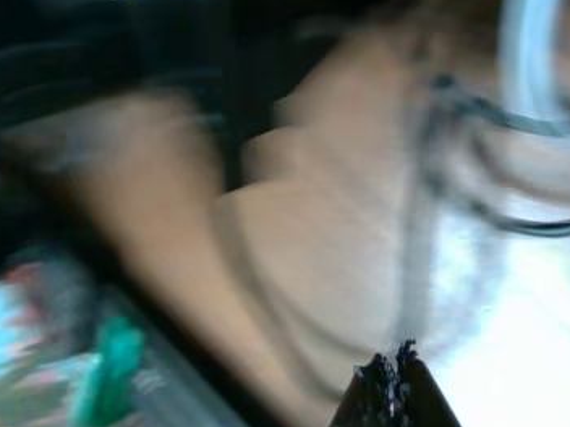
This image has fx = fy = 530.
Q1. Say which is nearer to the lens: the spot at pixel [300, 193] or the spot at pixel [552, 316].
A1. spot at pixel [552, 316]

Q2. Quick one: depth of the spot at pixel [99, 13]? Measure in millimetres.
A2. 102

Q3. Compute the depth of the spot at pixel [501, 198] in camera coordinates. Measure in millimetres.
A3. 170

